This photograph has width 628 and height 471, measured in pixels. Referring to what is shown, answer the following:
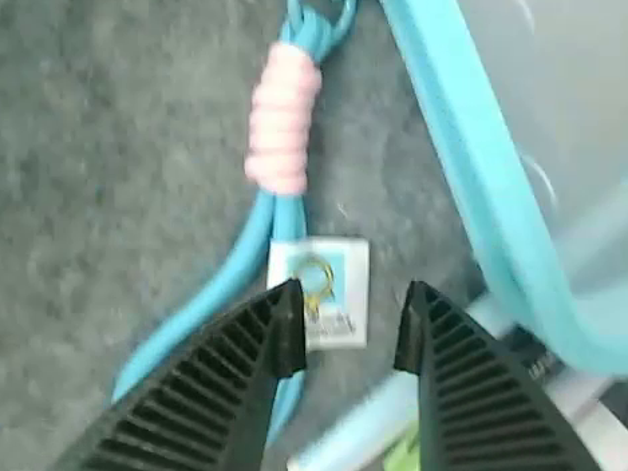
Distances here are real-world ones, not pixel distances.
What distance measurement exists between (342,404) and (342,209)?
0.181 ft

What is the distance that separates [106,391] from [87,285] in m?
0.030

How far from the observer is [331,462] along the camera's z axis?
166 millimetres

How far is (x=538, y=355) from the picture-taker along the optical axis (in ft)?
0.537

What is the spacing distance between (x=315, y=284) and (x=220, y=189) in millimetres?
36

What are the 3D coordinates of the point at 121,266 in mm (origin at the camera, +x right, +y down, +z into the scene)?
(-51, 8, 164)

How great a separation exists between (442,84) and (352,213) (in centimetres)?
5.0

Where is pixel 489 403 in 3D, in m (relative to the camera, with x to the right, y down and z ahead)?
(0.027, 0.026, 0.094)

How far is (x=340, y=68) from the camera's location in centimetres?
15.5

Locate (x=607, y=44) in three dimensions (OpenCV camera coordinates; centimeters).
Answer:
(7.8, -5.1, 15.4)

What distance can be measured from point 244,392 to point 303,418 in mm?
78

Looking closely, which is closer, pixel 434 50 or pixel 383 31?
pixel 434 50

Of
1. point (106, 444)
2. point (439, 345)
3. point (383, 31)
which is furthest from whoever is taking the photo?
point (383, 31)

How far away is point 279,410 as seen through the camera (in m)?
0.168

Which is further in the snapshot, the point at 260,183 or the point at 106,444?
the point at 260,183

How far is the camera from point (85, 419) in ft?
0.563

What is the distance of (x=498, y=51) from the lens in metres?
0.154

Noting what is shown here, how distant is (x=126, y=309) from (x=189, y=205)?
33mm

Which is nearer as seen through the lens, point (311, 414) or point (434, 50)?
point (434, 50)

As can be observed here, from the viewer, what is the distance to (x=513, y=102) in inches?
6.16

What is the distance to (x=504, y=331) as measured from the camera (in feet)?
0.521

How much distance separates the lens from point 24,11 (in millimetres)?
152

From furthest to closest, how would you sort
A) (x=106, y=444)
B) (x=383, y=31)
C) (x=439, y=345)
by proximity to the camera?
1. (x=383, y=31)
2. (x=439, y=345)
3. (x=106, y=444)
